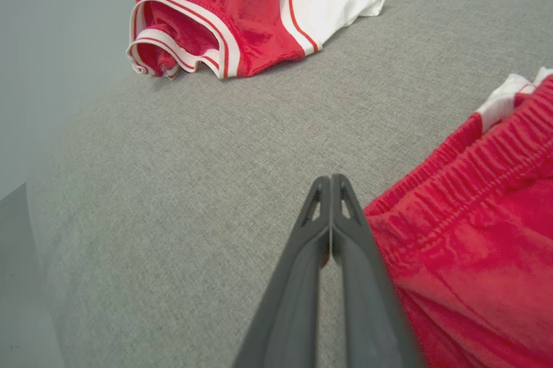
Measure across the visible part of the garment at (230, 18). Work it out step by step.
Real span ≈ 21.8 cm
Edge pixels: (130, 18), (356, 18)
Apparent span = 356 − 130 = 226 px
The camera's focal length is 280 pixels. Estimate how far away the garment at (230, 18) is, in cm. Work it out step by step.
Depth = focal length × real span / apparent span = 280 × 21.8 / 226 = 27.0 cm
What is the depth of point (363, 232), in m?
0.077
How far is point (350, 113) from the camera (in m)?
0.193
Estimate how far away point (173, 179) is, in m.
0.204
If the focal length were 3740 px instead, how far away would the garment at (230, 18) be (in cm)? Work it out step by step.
Depth = focal length × real span / apparent span = 3740 × 21.8 / 226 = 360.8 cm
